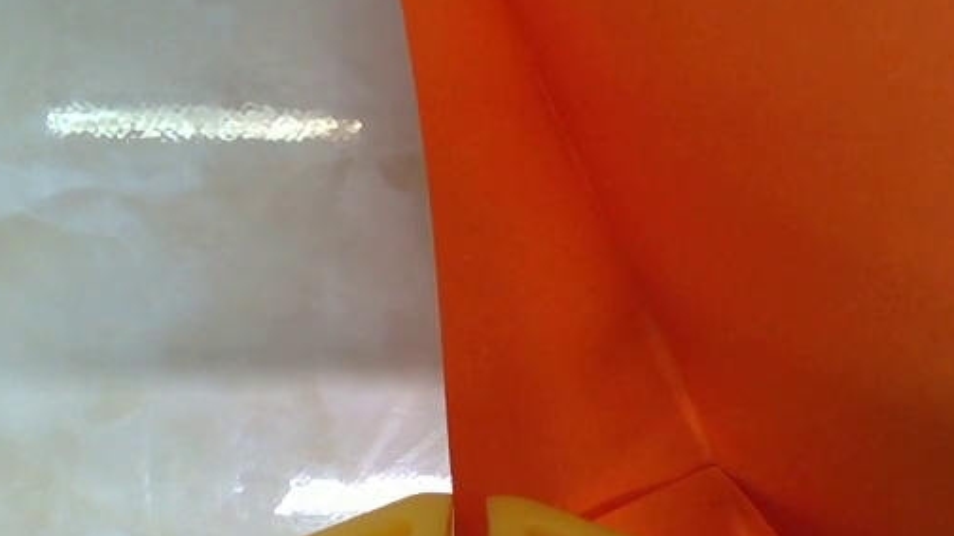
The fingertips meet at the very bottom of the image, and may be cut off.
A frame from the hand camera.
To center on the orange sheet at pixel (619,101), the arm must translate right.
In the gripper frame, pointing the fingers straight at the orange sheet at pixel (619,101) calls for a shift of 0.018 m to the right and 0.049 m up.
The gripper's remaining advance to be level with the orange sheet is 0.023 m.
